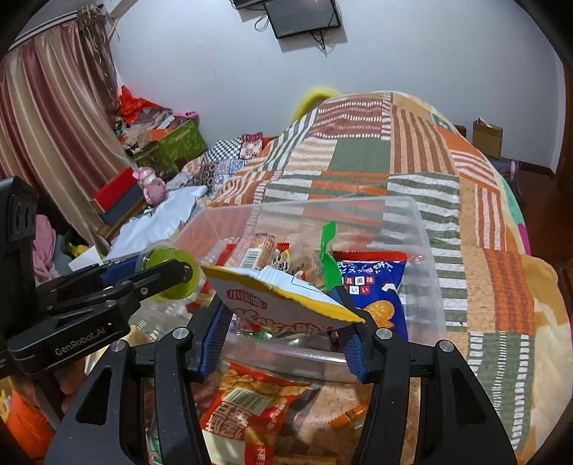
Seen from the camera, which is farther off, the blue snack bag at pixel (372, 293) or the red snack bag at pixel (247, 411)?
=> blue snack bag
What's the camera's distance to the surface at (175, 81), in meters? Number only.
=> 1.288
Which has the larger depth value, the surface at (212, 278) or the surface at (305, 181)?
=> surface at (305, 181)
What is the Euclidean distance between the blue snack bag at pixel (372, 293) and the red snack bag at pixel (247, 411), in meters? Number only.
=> 0.122
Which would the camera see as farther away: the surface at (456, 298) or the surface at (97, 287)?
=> surface at (456, 298)
